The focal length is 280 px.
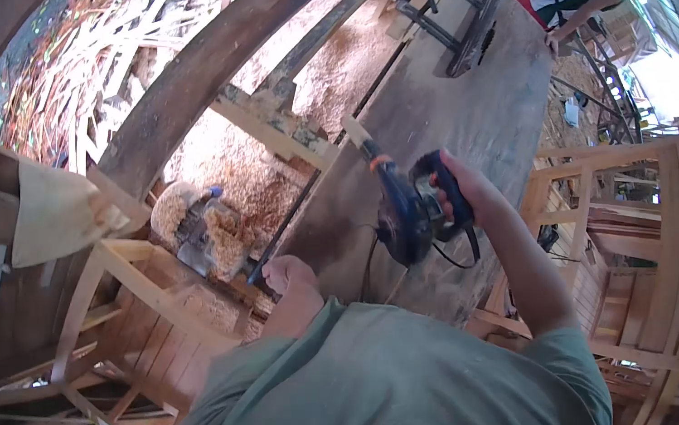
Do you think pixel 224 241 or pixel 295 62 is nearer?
pixel 295 62

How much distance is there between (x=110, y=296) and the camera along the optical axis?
2.881ft

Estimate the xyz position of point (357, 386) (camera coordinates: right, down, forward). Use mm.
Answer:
(18, 160, 220)

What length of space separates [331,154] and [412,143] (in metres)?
0.216

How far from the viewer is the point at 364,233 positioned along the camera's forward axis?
2.177ft

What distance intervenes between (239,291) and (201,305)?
0.618ft

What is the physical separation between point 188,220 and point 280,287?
1.744 ft

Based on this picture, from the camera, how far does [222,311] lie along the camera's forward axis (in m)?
1.053

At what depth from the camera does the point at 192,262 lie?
907mm

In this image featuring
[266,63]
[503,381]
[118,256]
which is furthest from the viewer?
[266,63]

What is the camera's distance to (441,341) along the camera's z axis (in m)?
0.311

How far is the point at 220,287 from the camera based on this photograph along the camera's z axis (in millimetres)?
1197

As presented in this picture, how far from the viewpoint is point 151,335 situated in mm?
983

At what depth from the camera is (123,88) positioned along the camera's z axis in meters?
1.039

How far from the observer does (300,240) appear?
0.641m

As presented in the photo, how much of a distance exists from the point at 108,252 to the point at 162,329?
1.801 feet

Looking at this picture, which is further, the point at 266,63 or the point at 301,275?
the point at 266,63

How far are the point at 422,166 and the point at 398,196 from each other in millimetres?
84

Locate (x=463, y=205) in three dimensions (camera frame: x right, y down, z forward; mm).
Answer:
(199, -10, 416)

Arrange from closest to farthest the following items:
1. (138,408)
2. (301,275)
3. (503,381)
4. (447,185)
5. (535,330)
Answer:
(503,381)
(535,330)
(447,185)
(301,275)
(138,408)

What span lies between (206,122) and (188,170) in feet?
0.829

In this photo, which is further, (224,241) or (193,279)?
(193,279)

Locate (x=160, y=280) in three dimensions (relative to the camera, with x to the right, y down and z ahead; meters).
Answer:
(-0.777, 0.307, 1.009)
